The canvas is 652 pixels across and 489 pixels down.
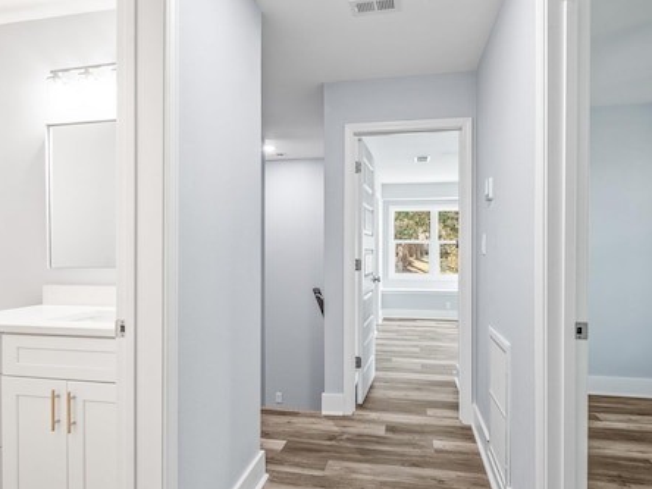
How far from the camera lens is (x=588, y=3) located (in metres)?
1.44

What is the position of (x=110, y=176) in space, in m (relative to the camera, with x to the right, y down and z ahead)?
(-1.11, -0.35, 2.29)

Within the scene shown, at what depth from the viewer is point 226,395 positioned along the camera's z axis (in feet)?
6.19

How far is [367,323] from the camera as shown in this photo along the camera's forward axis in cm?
381

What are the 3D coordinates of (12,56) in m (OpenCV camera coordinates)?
(-1.66, -0.99, 2.38)

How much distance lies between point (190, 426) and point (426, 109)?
2593 mm

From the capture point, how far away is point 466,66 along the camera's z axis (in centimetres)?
307

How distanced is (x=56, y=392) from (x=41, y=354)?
0.53 feet

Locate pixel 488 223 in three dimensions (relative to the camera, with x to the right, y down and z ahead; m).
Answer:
(0.97, -0.12, 2.67)

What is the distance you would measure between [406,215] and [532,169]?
694 centimetres

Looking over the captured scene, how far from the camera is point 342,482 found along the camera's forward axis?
2.29m

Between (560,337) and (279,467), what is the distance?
1.71 metres

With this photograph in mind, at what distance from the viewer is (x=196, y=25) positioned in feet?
5.33

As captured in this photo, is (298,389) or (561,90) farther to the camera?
(298,389)

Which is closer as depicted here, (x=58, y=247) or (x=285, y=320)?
(x=58, y=247)

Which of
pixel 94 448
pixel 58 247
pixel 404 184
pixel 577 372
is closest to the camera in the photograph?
pixel 577 372

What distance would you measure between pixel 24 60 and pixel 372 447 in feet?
9.60

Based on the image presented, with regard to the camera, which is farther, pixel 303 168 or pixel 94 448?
pixel 303 168

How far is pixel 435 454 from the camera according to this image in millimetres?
2635

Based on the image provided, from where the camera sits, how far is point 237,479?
1.98 metres

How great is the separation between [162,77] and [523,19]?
1408 mm

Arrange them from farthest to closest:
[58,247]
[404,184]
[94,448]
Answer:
[404,184] > [58,247] > [94,448]

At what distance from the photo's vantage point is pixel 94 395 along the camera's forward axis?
1.72 meters
